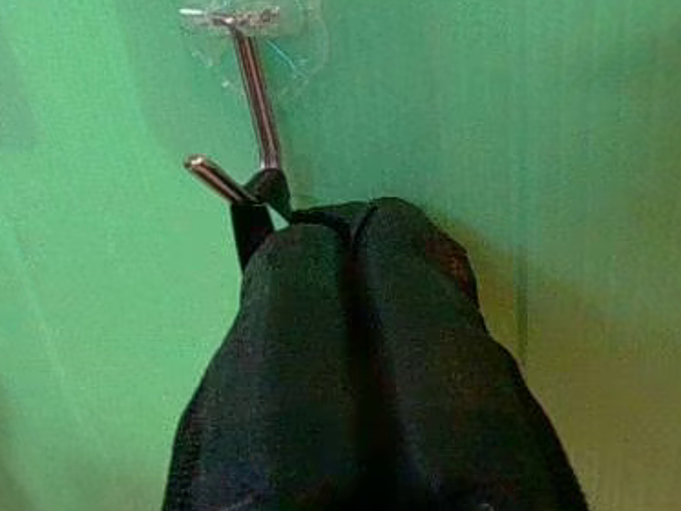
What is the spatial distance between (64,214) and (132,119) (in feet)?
0.135

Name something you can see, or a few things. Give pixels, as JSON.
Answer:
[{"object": "key ring", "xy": [251, 223]}]

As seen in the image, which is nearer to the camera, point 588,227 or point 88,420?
point 588,227

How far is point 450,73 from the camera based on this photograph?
0.086 metres

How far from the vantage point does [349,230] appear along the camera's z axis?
3.90 inches

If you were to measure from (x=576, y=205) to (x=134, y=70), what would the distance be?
0.237 feet

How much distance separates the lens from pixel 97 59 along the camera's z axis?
12.1 centimetres

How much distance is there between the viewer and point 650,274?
3.46 inches

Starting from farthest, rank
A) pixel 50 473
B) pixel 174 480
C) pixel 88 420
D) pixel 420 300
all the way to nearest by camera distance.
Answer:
1. pixel 50 473
2. pixel 88 420
3. pixel 420 300
4. pixel 174 480

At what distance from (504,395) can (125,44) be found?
80mm

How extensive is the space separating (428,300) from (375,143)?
2.3cm

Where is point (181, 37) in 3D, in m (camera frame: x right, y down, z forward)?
(-0.024, -0.033, 0.107)

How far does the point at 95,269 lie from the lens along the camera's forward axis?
159 mm

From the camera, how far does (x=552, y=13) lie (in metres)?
0.076

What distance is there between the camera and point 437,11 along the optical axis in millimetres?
83

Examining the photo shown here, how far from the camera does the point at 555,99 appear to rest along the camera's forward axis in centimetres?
8.1

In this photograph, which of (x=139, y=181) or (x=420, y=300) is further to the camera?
(x=139, y=181)

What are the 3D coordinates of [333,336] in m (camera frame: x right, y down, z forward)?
(-0.001, 0.008, 0.078)
